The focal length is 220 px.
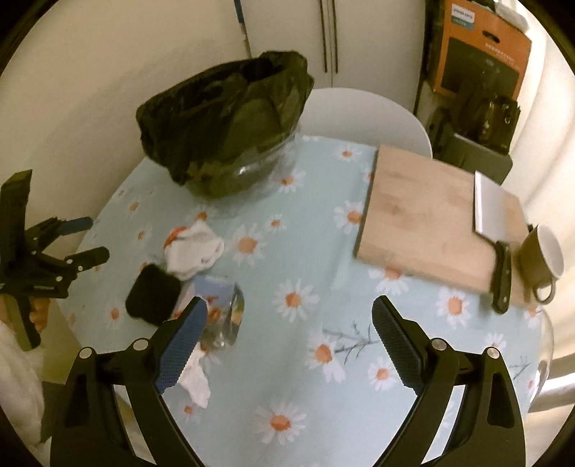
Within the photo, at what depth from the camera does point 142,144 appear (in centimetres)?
27.5

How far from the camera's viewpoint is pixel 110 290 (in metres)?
0.296

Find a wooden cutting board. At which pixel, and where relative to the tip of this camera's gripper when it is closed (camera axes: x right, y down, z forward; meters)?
(431, 223), offset (0.210, -0.060, 0.142)

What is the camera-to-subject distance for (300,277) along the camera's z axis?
275 mm

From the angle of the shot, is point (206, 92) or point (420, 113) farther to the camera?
point (420, 113)

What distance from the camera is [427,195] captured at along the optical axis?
297mm

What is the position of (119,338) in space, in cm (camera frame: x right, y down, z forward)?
(-26.2, 15.7, 24.9)

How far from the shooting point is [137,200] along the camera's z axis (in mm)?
409

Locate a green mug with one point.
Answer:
(543, 262)

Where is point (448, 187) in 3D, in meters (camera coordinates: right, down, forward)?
(0.281, -0.090, 0.300)

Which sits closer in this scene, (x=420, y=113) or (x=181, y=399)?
(x=181, y=399)

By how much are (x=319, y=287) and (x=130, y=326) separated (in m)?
0.290

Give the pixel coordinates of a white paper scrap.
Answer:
(196, 381)

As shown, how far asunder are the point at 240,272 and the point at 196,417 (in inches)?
8.15

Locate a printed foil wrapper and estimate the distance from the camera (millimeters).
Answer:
[219, 313], 221 millimeters

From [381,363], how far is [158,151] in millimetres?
374

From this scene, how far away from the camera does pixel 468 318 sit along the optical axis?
207mm

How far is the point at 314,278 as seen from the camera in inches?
10.70

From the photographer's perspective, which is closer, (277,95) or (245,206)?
(277,95)

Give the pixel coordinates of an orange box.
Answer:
(482,54)

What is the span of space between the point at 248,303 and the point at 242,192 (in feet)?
0.587

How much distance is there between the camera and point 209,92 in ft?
1.128

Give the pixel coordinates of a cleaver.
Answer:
[492, 223]
